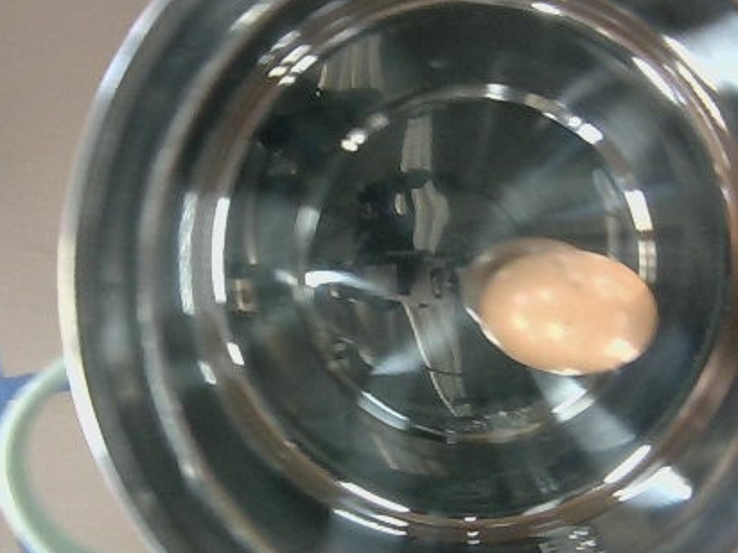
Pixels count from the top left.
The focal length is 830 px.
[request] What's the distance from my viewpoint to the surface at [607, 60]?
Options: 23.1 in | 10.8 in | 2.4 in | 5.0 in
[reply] 10.8 in
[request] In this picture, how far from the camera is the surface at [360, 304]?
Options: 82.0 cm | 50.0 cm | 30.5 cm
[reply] 30.5 cm
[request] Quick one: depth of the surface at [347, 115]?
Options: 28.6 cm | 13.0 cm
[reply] 28.6 cm
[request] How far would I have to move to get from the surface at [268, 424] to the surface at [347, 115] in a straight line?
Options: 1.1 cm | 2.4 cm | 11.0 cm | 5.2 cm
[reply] 11.0 cm
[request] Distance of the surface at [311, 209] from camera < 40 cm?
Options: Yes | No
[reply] Yes
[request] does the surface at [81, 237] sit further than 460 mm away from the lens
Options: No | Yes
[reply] No
